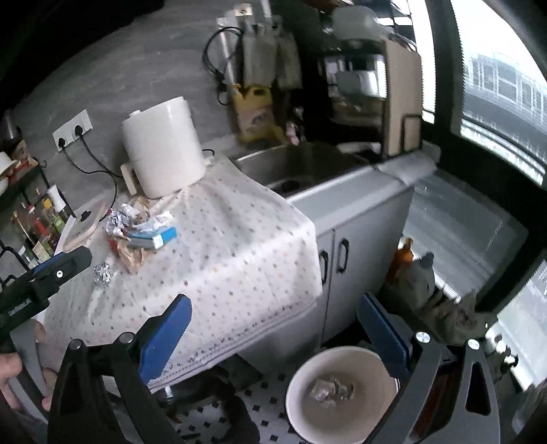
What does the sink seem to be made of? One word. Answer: Metal
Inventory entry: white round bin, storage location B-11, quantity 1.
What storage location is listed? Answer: Location B-11
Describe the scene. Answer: This is a small kitchen area with a counter covered by a patterned cloth, holding a white cylindrical container and a pile of crumpled items. A sink sits further along, with grey cabinet doors below and large windows to the right. A round white bin with some crumpled items inside stands on the floor, and dark gripper parts with blue pads show at the bottom.
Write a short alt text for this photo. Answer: A robot gripper's view of a kitchen counter with a patterned cloth, a sink and a white bin on the floor.
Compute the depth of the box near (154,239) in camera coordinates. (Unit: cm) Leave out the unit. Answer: 33.2
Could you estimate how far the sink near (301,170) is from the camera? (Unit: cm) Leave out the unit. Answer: 73.6
